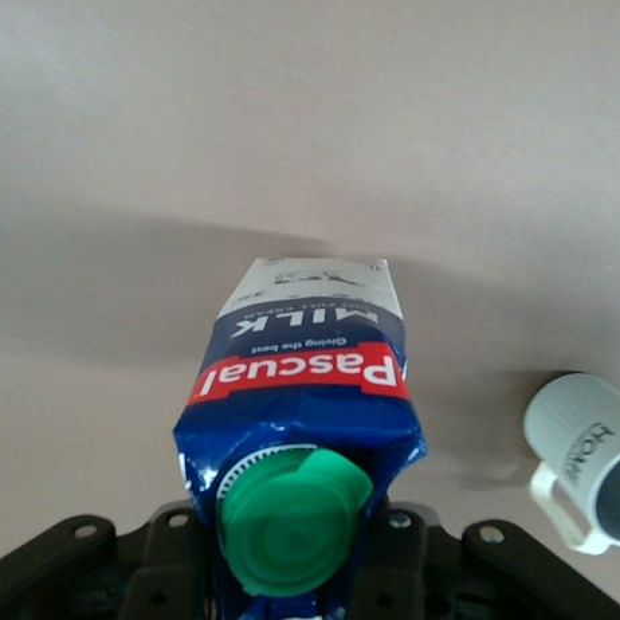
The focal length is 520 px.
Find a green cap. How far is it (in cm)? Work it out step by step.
Pixel: (289, 513)
Endpoints: (263, 595), (313, 449)
Span in the image = sqrt((313 - 263)^2 + (595 - 449)^2) = 154 px
Actual span ≈ 3.2 cm
Distance from the camera = focal length * actual span / span in the image = 520 * 3.2 / 154 = 10.8 cm
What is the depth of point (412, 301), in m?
0.366
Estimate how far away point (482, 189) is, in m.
0.347
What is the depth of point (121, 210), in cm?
32.2
